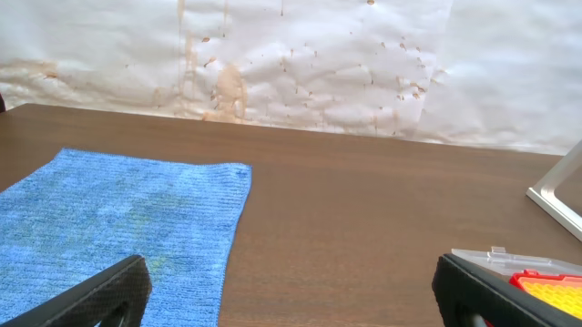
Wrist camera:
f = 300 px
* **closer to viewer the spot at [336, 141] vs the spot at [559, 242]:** the spot at [559, 242]
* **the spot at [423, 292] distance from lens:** 30 cm
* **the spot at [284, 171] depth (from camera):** 47 cm
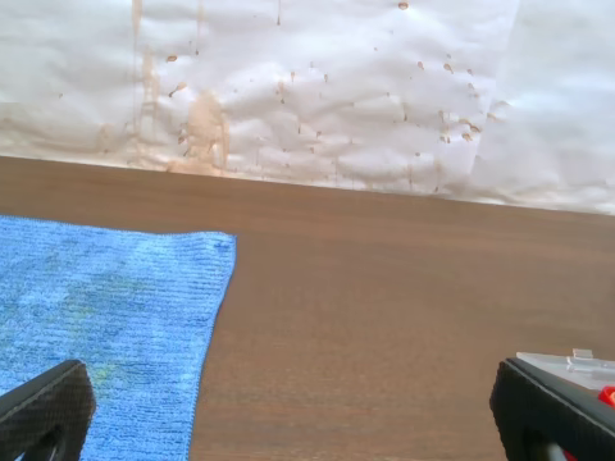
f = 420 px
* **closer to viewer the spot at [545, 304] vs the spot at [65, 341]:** the spot at [65, 341]
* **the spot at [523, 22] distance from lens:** 54 cm
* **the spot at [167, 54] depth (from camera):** 54 cm
